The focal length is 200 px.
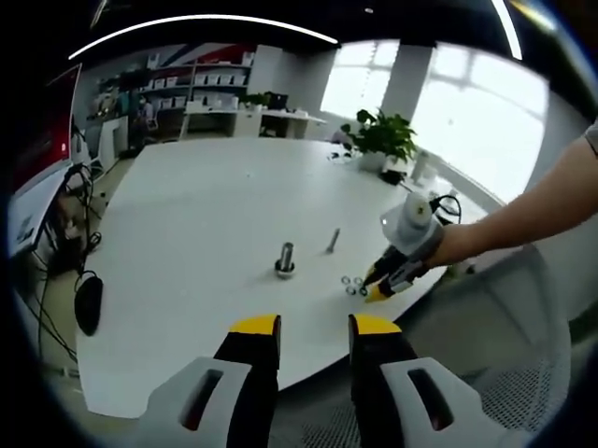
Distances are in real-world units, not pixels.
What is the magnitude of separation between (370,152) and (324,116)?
3.456 metres

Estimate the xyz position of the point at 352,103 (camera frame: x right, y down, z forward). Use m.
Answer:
(0.756, -2.348, 3.135)

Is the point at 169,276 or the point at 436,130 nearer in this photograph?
the point at 169,276

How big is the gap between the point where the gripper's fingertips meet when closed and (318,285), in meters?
0.228

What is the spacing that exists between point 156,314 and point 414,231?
1.270 feet

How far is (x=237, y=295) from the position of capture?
289mm

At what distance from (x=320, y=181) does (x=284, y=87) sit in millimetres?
5258

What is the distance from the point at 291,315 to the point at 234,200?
1.148 ft

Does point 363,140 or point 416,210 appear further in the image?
point 363,140

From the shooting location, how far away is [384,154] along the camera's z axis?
38.65 inches

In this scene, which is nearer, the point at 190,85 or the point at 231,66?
the point at 190,85

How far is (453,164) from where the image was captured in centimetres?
195.5

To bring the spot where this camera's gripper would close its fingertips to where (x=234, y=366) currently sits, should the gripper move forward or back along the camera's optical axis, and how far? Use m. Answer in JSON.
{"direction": "back", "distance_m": 0.068}

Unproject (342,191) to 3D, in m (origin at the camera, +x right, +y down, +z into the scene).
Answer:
(0.108, -0.131, 0.701)

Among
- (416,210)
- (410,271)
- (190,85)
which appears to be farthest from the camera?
(190,85)

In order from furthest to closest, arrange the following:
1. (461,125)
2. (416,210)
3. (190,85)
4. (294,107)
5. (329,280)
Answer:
(294,107), (190,85), (461,125), (329,280), (416,210)

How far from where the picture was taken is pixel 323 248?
43.0cm

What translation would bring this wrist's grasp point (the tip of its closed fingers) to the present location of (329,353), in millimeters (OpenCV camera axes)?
(27, 132, 122)

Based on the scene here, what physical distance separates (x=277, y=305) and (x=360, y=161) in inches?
37.81

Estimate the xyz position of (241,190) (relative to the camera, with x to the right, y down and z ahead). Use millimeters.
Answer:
(-207, -109, 547)

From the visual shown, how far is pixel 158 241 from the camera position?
1.048 ft

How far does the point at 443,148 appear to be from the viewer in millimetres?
2020

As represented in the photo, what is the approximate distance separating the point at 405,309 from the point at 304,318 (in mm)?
203

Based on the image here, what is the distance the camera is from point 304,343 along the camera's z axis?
251 millimetres

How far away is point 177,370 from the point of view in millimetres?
163

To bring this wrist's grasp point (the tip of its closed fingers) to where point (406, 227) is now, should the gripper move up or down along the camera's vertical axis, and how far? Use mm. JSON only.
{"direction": "up", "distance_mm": 51}

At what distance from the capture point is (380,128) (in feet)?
2.848
